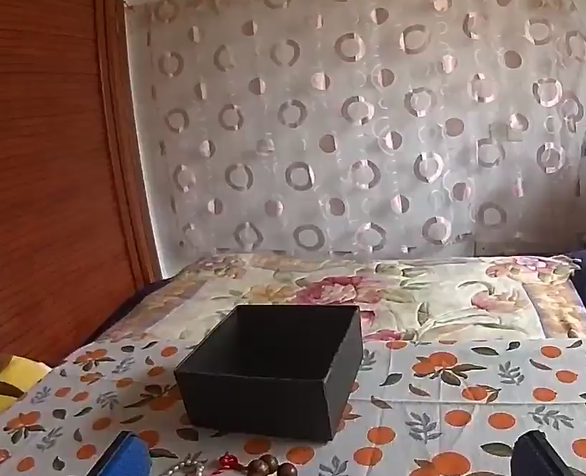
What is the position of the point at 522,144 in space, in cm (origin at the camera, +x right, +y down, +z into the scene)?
(108.5, -49.0, 191.5)

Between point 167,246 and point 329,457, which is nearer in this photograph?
point 329,457

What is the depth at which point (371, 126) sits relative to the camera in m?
2.10

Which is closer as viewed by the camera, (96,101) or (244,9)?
(96,101)

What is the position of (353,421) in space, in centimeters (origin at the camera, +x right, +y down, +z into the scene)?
(4.6, 14.3, 32.4)

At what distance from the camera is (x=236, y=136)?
7.476ft

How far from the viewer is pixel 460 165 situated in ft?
6.70

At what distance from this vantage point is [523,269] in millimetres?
1270

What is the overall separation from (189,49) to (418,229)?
1546mm

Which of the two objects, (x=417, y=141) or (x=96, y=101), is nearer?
(x=96, y=101)

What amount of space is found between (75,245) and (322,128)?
1356 millimetres

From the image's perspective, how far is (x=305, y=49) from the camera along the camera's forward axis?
208.3 centimetres

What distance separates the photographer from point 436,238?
2.16 meters

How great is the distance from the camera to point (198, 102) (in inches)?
89.66

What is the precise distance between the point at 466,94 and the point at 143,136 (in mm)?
1716

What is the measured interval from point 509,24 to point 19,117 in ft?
6.67

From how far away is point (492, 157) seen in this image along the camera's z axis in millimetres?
1985

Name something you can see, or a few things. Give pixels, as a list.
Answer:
- black box (273,372)
